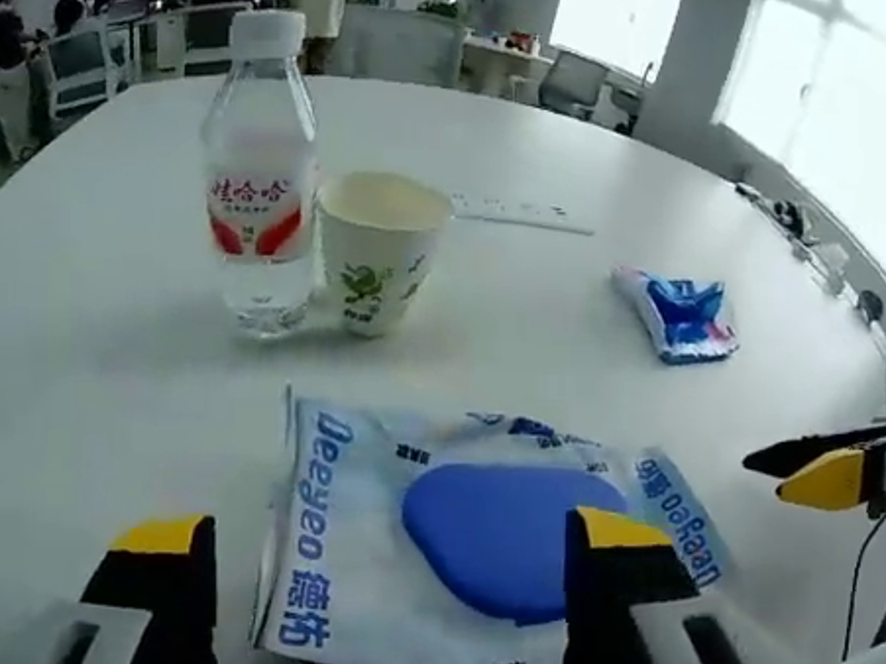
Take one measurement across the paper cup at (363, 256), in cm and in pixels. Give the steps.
True size: about 8.9 cm
Endpoints: (340, 314), (396, 176)
Apparent size = sqrt((396 - 340)^2 + (314 - 176)^2) = 149 px
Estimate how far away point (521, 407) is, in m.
0.23
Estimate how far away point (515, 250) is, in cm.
35.4
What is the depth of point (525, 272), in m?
0.33
